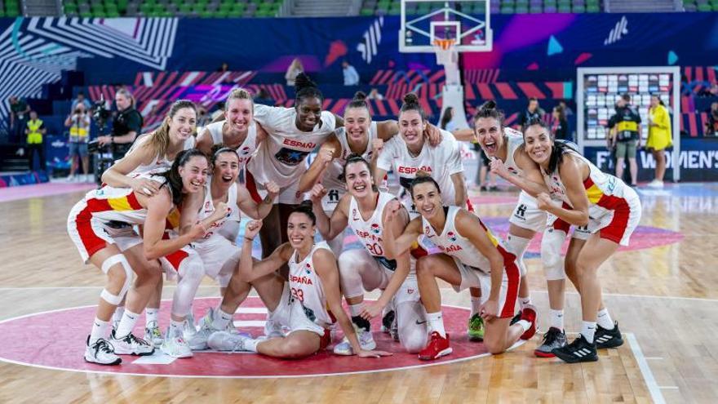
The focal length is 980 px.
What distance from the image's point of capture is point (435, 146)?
703 centimetres

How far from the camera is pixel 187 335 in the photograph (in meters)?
6.60

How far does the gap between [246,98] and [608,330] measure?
290 cm

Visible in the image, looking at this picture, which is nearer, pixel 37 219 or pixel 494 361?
pixel 494 361

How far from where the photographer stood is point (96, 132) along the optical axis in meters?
21.7

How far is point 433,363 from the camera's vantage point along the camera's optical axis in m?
6.02

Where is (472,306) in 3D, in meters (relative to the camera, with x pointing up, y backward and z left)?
(-0.74, -6.94, -0.80)

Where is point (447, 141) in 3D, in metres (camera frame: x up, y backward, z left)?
(0.44, -7.11, -0.65)

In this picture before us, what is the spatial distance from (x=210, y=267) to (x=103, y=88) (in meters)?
17.7

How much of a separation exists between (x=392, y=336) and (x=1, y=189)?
52.4ft

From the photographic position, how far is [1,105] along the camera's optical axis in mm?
24156

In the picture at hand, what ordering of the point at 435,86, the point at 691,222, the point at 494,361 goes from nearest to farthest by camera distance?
the point at 494,361 < the point at 691,222 < the point at 435,86

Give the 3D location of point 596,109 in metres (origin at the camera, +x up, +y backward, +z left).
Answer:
(2.04, -21.61, -5.27)

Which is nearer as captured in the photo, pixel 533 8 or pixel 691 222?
pixel 691 222

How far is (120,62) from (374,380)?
20.2m

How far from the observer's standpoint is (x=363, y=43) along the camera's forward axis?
935 inches

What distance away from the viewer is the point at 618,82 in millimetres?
21531

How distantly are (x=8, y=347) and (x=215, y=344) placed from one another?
1.39m

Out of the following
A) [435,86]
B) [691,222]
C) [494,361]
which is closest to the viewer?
[494,361]

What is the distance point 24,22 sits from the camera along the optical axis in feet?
80.4

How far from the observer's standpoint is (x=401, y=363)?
605cm

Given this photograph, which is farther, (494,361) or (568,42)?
(568,42)

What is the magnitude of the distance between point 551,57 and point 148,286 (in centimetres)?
1845
